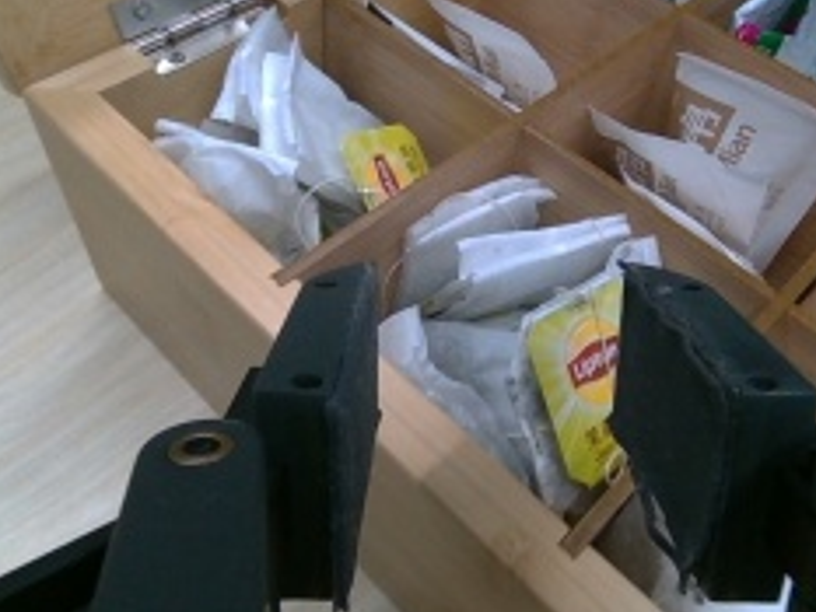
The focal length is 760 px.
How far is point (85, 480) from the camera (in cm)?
19.3
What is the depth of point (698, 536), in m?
0.08
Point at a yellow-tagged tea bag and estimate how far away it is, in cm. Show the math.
Location: (579, 382)
Edge pixels: (568, 476), (573, 291)
Apparent size = √((573 - 568)² + (476 - 291)²) = 185 px
Real size ≈ 3.3 cm
Depth = focal length · real size / apparent size = 760 · 3.3 / 185 = 13.6 cm
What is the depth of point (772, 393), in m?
0.07
